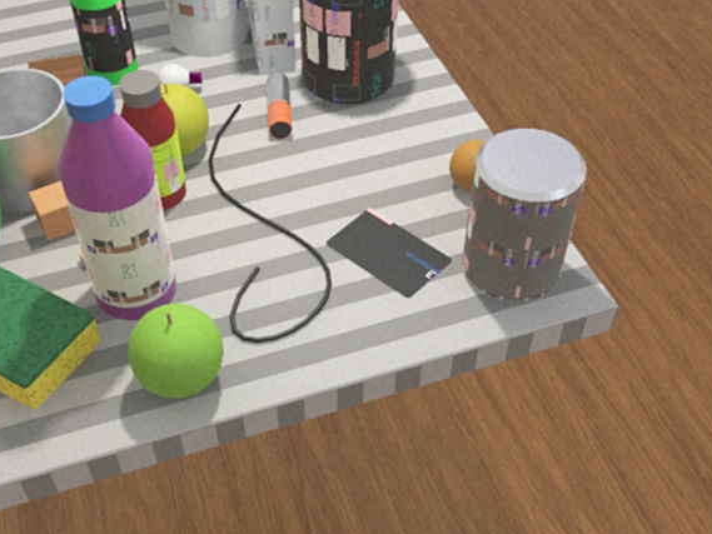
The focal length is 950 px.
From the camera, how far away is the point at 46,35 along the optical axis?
93.8 centimetres

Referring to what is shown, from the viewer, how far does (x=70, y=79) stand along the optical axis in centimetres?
81.1

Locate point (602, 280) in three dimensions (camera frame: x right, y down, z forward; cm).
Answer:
(50.5, 2.8, 197.3)

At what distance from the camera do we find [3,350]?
2.074ft

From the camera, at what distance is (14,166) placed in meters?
0.732

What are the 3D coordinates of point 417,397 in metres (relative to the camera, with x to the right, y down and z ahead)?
(0.114, 0.242, 1.773)

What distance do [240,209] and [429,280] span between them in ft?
0.551

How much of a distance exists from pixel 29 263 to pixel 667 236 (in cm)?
161.8

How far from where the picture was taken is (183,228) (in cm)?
75.7

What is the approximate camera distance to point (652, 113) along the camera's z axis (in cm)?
234.2

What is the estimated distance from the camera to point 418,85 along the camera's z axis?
88.4 cm

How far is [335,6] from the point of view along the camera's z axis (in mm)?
784

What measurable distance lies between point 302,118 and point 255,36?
0.092 m

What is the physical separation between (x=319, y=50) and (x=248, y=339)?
0.285 meters

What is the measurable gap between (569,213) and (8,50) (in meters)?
0.586

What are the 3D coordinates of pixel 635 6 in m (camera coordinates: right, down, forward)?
(0.769, -0.719, 2.656)

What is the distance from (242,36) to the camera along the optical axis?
0.923 m
